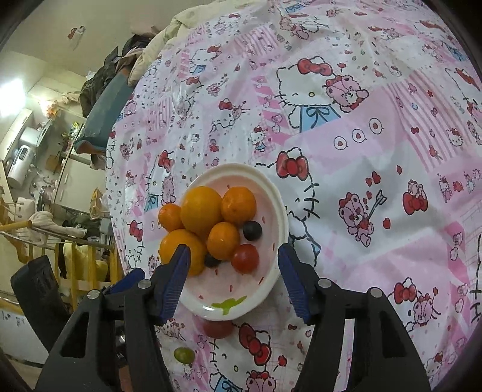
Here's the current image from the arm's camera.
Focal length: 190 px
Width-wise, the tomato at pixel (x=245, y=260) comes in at 2.9 cm.
